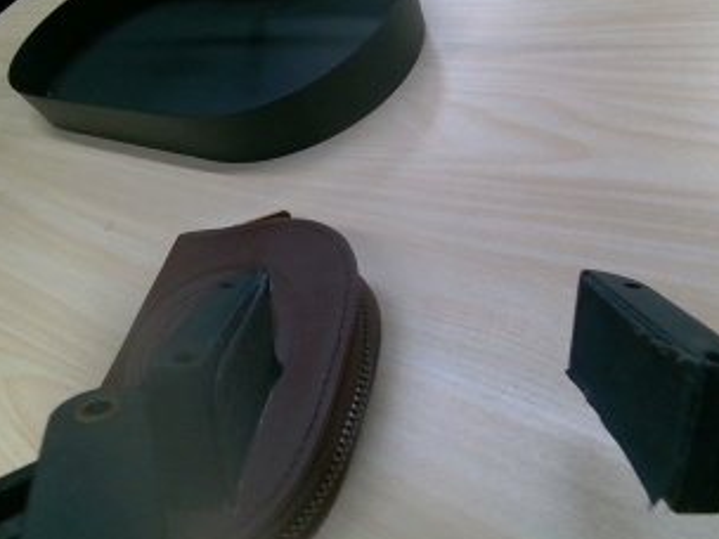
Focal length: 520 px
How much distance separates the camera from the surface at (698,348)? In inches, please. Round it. about 3in
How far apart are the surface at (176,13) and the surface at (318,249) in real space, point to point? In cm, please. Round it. about 30cm
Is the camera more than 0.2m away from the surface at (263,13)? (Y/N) Y
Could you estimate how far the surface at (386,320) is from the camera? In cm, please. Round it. about 18cm
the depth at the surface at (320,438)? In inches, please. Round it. about 5in
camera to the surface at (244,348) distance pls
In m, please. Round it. about 0.08m
